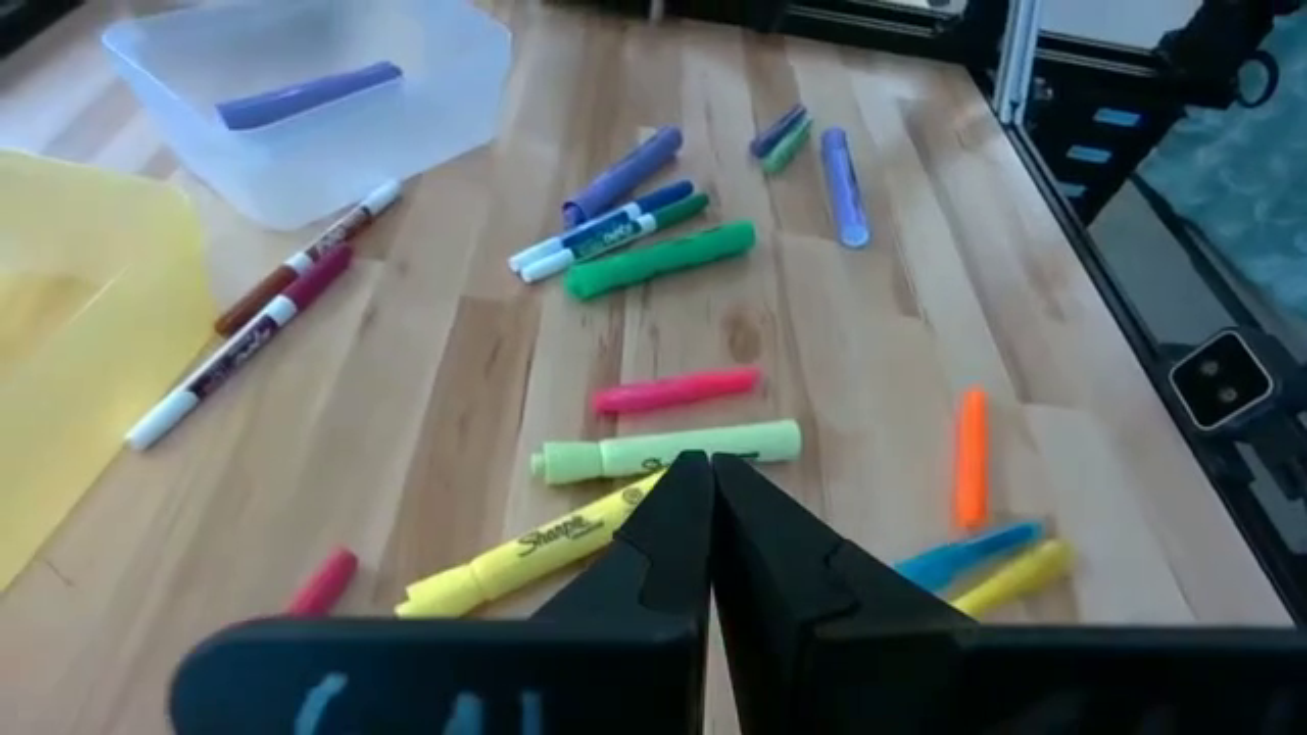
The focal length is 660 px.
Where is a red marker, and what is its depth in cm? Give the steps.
Location: (307, 288)
Edge pixels: (131, 446), (351, 247)
Apparent size = √((351 − 131)² + (446 − 247)²) = 297 px
True size ≈ 13.5 cm
Distance = focal length × true size / apparent size = 660 × 13.5 / 297 = 30.0 cm
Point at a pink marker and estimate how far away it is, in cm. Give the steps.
Location: (697, 386)
Edge pixels: (593, 404), (758, 377)
Apparent size = √((758 − 593)² + (404 − 377)²) = 167 px
True size ≈ 8.5 cm
Distance = focal length × true size / apparent size = 660 × 8.5 / 167 = 33.6 cm
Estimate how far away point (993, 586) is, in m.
0.278
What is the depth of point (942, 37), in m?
0.621
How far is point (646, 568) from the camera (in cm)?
6.7
